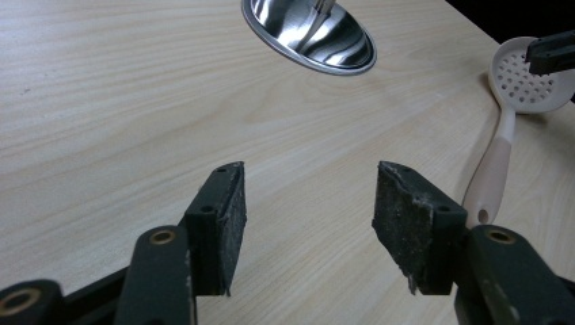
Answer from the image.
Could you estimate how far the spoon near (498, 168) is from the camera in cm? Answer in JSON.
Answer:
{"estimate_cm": 26.6}
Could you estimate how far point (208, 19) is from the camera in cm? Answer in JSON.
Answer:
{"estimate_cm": 25.3}
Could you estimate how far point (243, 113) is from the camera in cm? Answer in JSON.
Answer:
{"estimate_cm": 20.6}
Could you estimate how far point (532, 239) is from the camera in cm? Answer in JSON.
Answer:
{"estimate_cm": 24.2}
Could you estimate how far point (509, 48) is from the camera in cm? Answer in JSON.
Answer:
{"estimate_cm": 38.4}
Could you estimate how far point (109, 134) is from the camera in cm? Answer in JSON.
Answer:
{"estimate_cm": 16.1}
